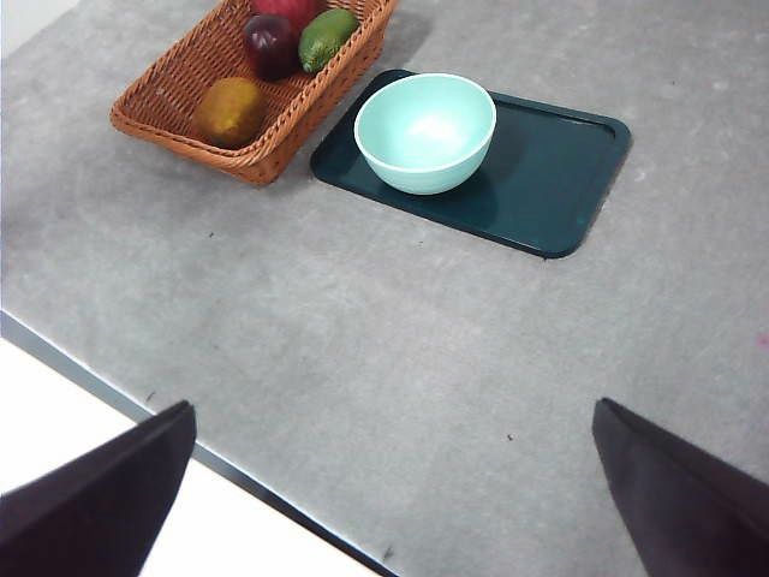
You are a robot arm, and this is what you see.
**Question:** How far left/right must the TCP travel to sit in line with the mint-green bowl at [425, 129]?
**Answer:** Maybe 3.0 centimeters to the right.

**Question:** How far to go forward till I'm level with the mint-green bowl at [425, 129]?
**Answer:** Still 42.4 centimeters.

